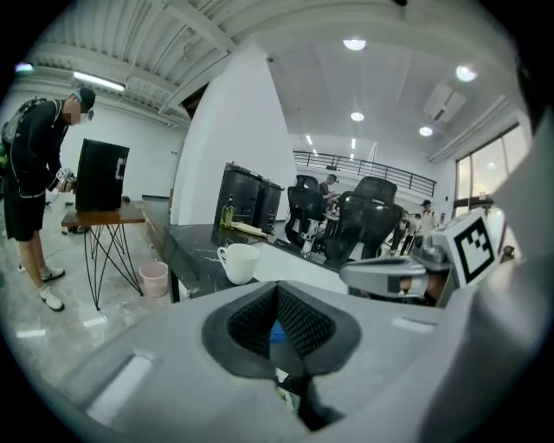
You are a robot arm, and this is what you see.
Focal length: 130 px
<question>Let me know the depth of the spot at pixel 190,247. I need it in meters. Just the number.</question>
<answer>0.385</answer>
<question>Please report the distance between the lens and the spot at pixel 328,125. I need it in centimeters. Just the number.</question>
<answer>454.1</answer>
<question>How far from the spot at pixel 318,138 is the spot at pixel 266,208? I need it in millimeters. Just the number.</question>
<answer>5130</answer>
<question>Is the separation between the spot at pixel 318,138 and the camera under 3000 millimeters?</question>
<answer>no</answer>
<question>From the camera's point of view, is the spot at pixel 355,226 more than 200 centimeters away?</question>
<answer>no</answer>
